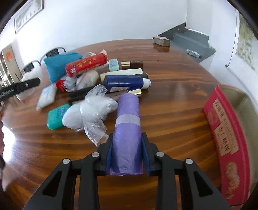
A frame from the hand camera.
Please report the distance between the lens and the surface at (147, 179). (in centimeters) 9.7 centimetres
Quick sanity check: the white cap at pixel (146, 83) more than 7 centimetres out from the camera? yes
Could you work out the distance between the surface at (89, 55) and the white cap at pixel (146, 83), in centimeters? 18.1 centimetres
Which is further into the scene, the surface at (144, 61) or the surface at (81, 152)? the surface at (144, 61)
The surface at (89, 55) closer than the surface at (154, 149)? no
If you measured straight from the surface at (154, 149) to the surface at (166, 153) with a ruler, what would you get, in centimeters? 4.4 centimetres
